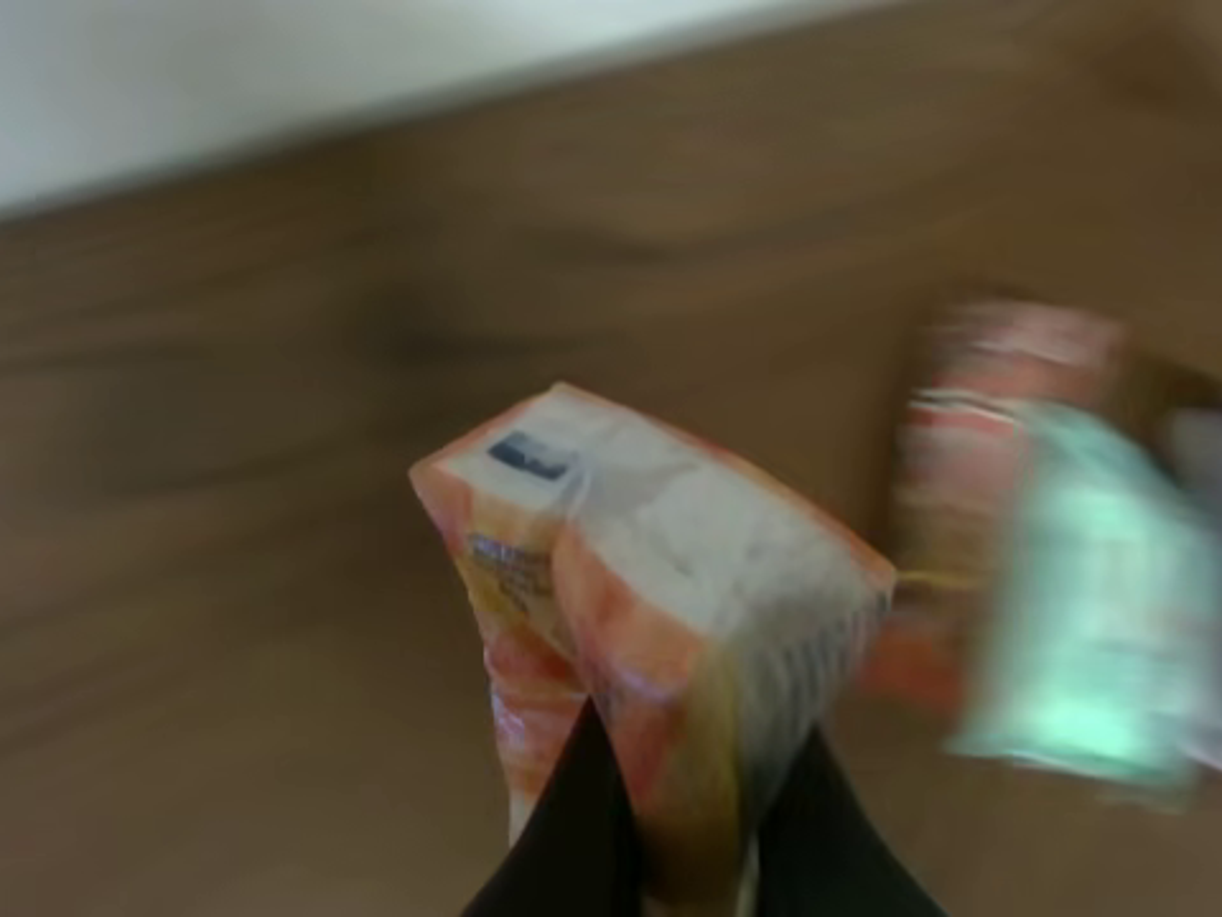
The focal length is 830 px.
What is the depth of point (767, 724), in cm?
7.5
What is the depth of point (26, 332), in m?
0.243
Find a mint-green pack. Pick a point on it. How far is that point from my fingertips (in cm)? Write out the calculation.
Where the fingertips would meet: pixel (678, 758), depth ≈ 9.5 cm
Mint-green pack: pixel (1098, 645), depth ≈ 26.2 cm
Ahead = object depth - fingertip depth = 26.2 - 9.5 = 16.7 cm
Right of the fingertips ≈ 13.4 cm
Down from the fingertips ≈ 2.6 cm
Distance = sqrt(ahead^2 + right^2 + down^2) = sqrt(16.7^2 + 13.4^2 + 2.6^2) = 21.6 cm
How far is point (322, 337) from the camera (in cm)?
26.6
